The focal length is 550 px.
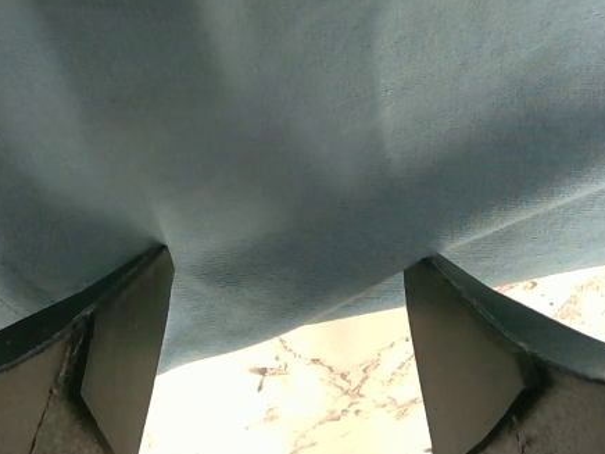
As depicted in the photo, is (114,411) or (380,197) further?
(380,197)

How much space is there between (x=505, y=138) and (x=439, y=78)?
28 millimetres

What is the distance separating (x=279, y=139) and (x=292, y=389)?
0.379 feet

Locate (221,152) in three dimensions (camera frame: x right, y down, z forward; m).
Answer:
(-0.020, -0.019, 0.133)

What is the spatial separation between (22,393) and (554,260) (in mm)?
159

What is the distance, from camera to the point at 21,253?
147 mm

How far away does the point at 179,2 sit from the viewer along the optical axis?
0.347ft

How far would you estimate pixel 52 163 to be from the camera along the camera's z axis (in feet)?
0.425

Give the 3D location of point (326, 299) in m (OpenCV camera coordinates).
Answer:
(0.007, 0.022, 0.172)

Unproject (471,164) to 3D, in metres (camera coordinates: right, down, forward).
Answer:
(0.045, -0.017, 0.147)

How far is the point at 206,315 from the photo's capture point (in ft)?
0.565

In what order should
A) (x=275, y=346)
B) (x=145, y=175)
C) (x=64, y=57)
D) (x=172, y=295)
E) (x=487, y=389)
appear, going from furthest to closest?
(x=275, y=346) > (x=172, y=295) > (x=145, y=175) > (x=64, y=57) > (x=487, y=389)

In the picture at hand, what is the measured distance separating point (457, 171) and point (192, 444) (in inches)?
6.46

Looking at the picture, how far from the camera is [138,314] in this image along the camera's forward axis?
119mm

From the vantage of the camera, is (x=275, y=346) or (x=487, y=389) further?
(x=275, y=346)

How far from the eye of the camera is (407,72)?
12.6cm

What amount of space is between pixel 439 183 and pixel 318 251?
39 millimetres

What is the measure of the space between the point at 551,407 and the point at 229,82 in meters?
0.089

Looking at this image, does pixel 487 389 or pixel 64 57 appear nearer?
pixel 487 389

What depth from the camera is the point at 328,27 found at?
11.4 centimetres

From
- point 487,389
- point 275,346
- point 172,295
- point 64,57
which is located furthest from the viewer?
point 275,346

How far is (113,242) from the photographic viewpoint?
0.489ft

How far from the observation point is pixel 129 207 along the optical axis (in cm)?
14.2
